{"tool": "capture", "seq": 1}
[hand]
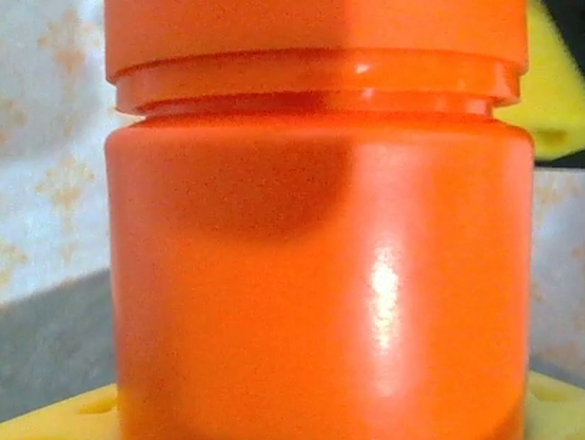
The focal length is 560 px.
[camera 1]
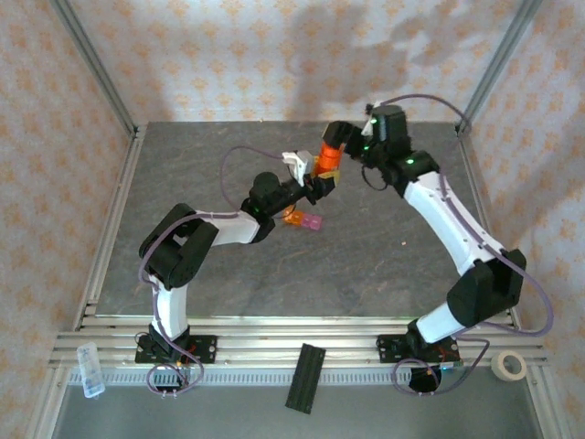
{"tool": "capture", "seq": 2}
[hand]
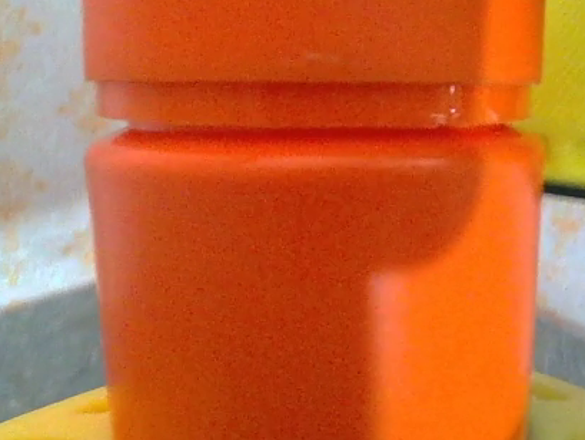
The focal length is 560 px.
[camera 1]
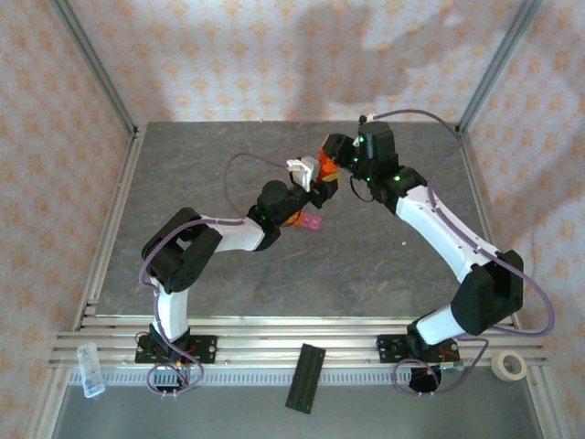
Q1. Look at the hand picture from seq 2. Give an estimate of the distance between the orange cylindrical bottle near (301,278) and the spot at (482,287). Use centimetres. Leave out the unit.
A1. 1.8

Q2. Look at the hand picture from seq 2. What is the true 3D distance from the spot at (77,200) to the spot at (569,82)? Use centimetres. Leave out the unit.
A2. 46.9

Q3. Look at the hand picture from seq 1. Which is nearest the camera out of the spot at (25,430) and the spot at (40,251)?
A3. spot at (25,430)

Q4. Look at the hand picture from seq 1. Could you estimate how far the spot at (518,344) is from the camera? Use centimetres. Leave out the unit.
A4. 6.1

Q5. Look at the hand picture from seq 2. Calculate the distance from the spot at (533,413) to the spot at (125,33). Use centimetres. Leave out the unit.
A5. 6.6

